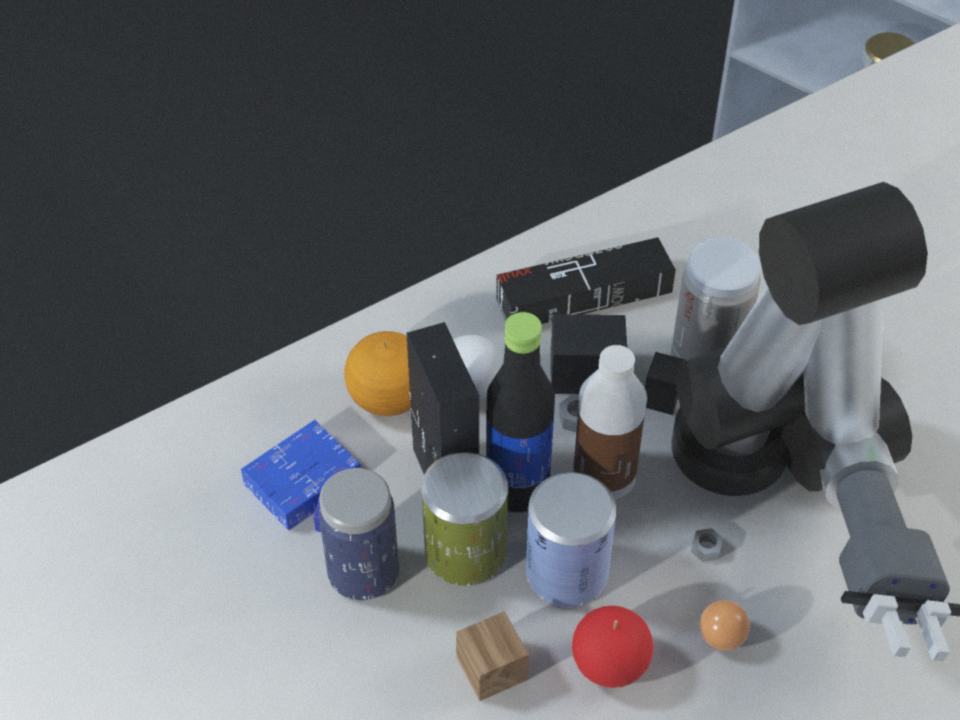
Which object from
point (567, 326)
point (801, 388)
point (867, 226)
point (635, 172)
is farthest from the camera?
point (635, 172)

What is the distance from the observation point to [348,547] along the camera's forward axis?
1273mm

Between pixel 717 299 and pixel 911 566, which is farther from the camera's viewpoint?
pixel 717 299

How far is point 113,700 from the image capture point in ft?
4.216

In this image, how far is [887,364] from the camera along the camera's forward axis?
1.518m

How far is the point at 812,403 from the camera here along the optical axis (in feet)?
4.294

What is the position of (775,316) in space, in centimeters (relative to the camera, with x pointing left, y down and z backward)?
(-23.3, -3.4, -119.5)

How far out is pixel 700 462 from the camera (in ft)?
4.593

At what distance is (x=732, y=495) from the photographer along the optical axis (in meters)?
1.412

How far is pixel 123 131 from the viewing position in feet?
9.936

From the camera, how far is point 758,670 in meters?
1.303

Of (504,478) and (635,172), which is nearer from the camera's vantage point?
(504,478)

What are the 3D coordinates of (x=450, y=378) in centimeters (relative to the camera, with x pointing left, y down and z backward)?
(2.5, 1.6, -128.4)

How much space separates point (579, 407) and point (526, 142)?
1.729 meters

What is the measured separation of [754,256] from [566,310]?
221 mm

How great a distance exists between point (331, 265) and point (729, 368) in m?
1.578

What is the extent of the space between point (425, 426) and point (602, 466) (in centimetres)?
16.5
